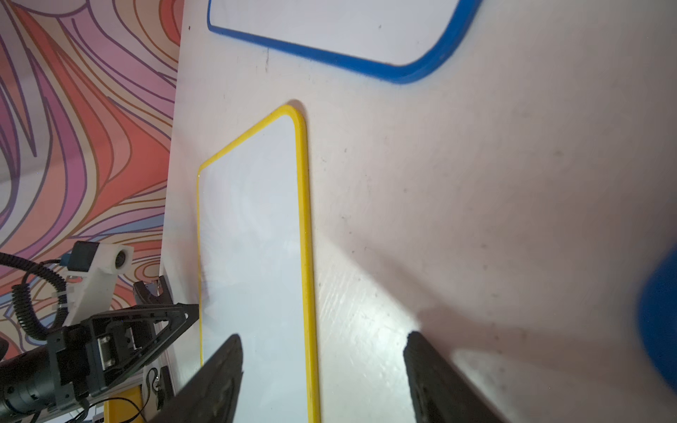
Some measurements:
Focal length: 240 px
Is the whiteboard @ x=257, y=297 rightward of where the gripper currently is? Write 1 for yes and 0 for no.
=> 0
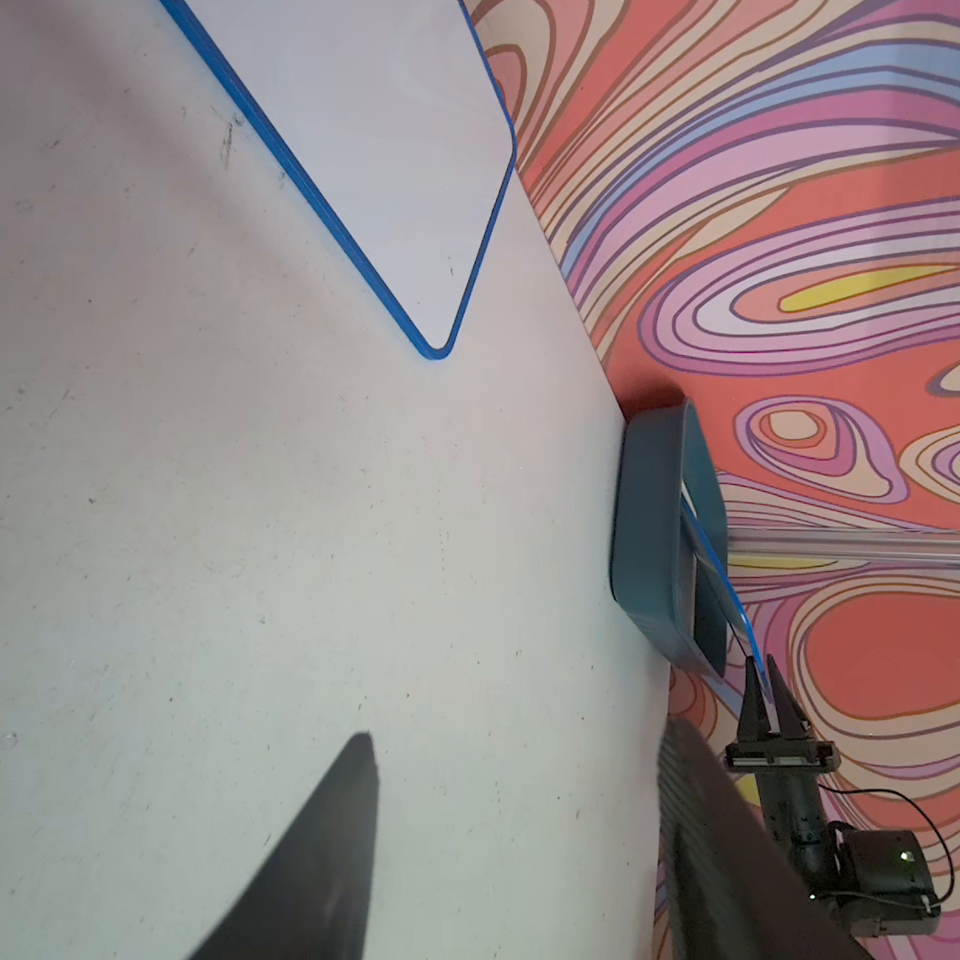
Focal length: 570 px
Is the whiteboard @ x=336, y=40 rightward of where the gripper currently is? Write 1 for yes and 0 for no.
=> 0
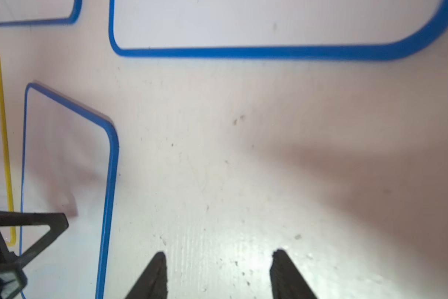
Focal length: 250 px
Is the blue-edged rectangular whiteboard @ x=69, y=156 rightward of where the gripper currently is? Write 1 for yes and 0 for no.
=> 0
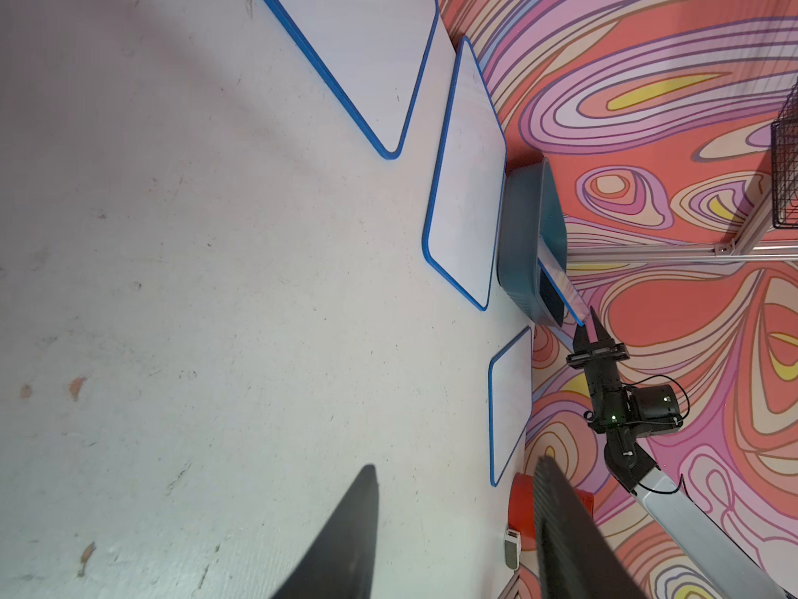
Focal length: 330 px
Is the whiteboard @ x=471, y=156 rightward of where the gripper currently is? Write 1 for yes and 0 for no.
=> 1
